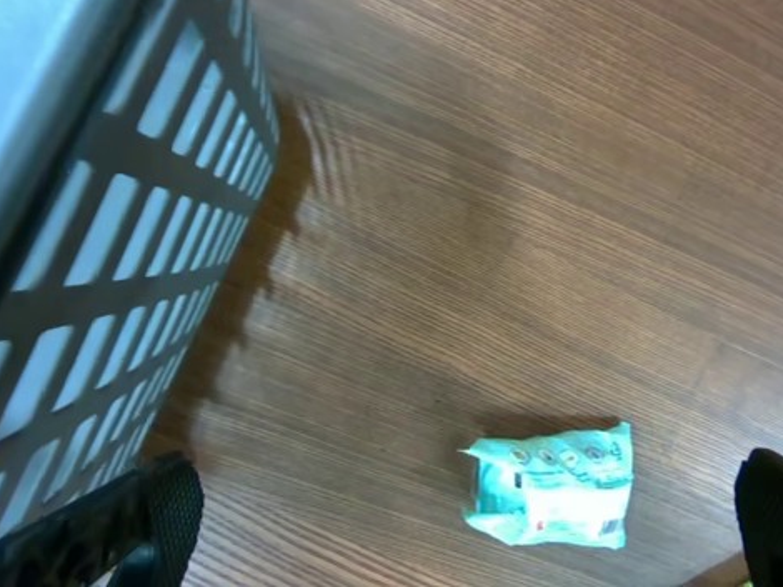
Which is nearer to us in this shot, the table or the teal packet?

The teal packet

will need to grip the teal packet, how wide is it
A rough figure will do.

0.06 metres

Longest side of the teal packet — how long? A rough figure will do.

0.10 metres

